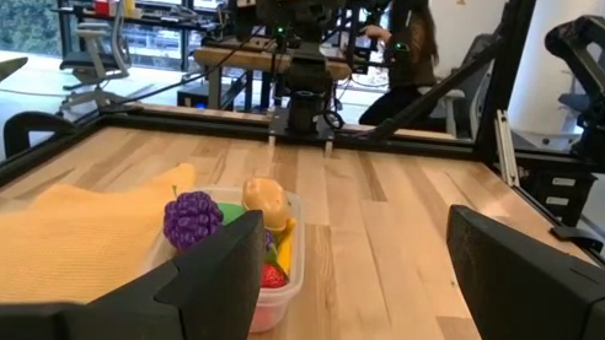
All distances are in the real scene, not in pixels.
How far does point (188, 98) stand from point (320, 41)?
2137 millimetres

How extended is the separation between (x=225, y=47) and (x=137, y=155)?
1618 mm

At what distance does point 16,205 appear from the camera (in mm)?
463

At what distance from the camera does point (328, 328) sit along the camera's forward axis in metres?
0.333

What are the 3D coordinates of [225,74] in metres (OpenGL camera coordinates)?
(-0.455, 0.572, -2.373)

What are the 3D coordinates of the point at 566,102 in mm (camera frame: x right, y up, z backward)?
(2935, 752, -4268)

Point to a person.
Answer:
[412,34]

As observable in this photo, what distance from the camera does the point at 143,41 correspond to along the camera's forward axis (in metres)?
3.814

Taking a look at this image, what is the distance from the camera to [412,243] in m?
0.470

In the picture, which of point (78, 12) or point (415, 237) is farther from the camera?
point (78, 12)

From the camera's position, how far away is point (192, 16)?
3769 mm

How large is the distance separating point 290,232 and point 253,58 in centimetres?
173.6

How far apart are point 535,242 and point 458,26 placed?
16.739 feet

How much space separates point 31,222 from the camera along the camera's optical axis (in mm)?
376

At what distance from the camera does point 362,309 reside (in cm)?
35.7

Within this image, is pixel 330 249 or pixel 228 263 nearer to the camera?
pixel 228 263

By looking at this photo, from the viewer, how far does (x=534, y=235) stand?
0.514 metres

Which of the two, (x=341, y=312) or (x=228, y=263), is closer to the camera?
(x=228, y=263)
